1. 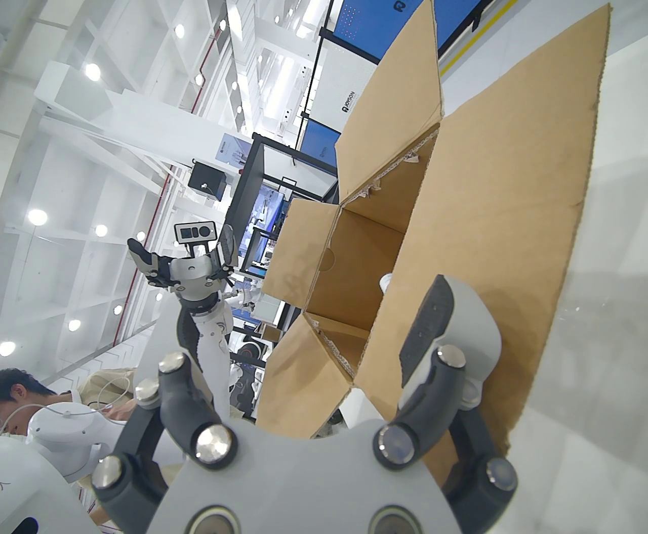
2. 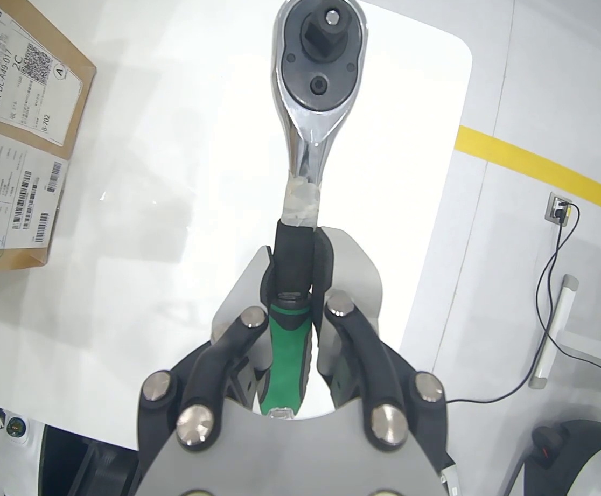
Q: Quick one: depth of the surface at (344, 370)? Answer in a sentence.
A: I'd say 0.08 meters.
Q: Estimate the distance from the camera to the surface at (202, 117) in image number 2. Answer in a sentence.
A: That's 0.28 meters.
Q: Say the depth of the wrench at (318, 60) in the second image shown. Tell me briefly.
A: Somewhere near 0.08 meters.
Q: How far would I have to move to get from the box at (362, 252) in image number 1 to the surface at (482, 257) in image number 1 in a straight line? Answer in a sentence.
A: The distance is about 0.37 meters.
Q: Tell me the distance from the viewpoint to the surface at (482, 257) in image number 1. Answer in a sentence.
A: It's about 0.13 meters away.
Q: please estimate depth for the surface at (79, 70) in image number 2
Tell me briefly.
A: Around 0.25 meters.
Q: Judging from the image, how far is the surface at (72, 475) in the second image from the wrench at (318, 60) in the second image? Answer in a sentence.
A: They're about 1.00 meters apart.
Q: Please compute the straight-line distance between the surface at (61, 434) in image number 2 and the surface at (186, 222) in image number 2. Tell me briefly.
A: Close to 0.72 meters.
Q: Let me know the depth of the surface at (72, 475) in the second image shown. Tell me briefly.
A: 0.61 meters or so.
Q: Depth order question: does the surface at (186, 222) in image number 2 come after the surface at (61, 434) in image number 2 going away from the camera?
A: no
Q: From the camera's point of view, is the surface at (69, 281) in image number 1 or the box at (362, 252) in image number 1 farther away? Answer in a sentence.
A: The surface at (69, 281) in image number 1 sits farther back.
